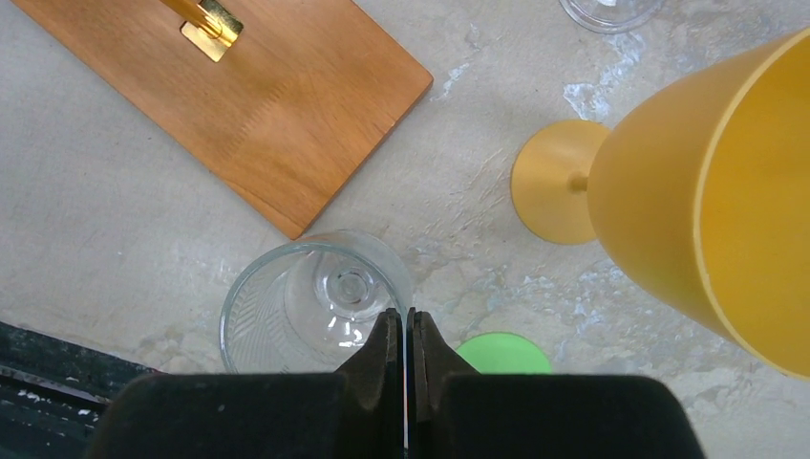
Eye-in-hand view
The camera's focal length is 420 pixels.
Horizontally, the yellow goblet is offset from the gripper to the right.
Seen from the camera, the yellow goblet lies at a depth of 9 cm.
